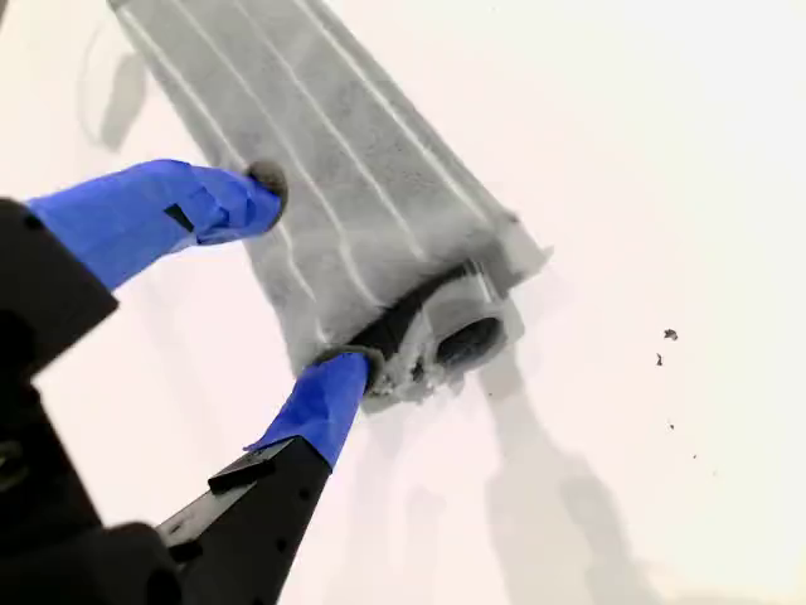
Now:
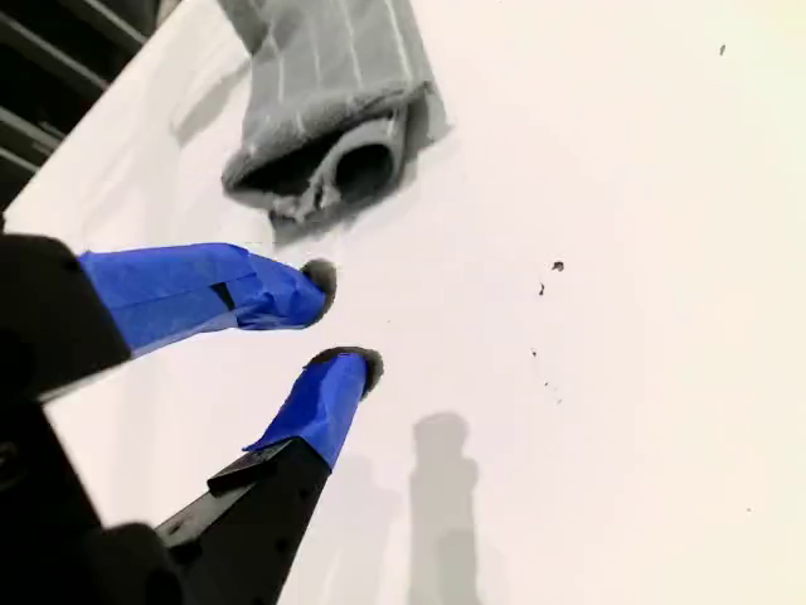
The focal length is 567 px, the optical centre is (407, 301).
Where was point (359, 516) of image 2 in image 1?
[529, 584]
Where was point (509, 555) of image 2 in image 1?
out of view
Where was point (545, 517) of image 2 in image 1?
[729, 577]
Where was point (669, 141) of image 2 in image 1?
[768, 187]
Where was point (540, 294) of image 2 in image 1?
[659, 364]
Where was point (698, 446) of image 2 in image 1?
out of view
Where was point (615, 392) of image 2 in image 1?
[771, 458]
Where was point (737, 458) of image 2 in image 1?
out of view
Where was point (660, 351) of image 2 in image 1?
out of view
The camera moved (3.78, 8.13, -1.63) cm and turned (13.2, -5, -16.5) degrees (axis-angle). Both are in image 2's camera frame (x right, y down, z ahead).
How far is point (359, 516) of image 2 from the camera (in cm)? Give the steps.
Match in image 1: (529, 584)
Lens distortion: small
With the camera's turn undone = (529, 584) rotated by (-13.2, 5, 16.5) degrees = (483, 816)
Parallax in y = 816 - 516 = 300 px
Pixels from centre = 816 - 301 = 515 px
Depth = (focal length × move down - pixels from centre × move ahead) / parallax = (567 × 8.13 - 515 × (-1.63)) / 300 = (4609.71 - (-839.45)) / 300 = 5449.16 / 300 = 18.2 cm
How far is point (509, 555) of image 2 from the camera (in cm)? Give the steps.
Match in image 1: out of view, so can't triangulate
Estimated depth ≈ 14.8 cm
